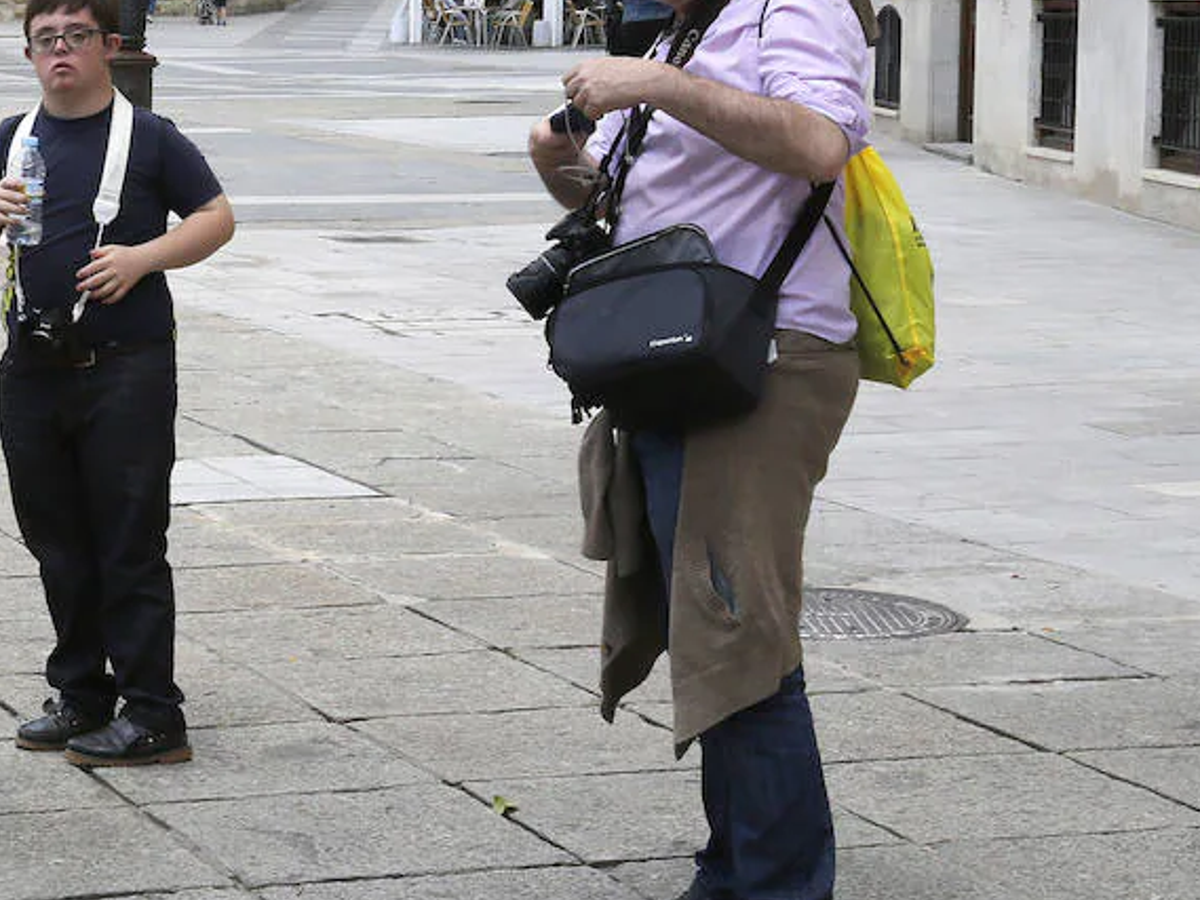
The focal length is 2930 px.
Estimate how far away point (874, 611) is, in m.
6.98
